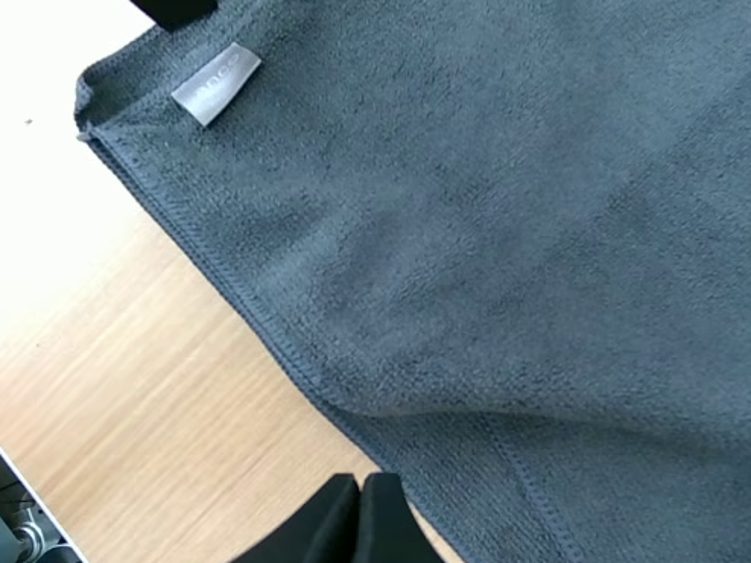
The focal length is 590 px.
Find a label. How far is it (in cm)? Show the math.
Pixel: (215, 85)
Edges: (186, 112), (248, 51)
Size in the image = sqrt((248 - 186)**2 + (112 - 51)**2) = 87 px
True size ~ 3.3 cm
Depth = focal length * true size / size in the image = 590 * 3.3 / 87 = 22.4 cm
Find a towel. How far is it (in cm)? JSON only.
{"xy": [624, 195], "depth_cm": 20.5}
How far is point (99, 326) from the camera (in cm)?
21.9
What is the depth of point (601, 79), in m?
0.212
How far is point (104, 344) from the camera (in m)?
0.218
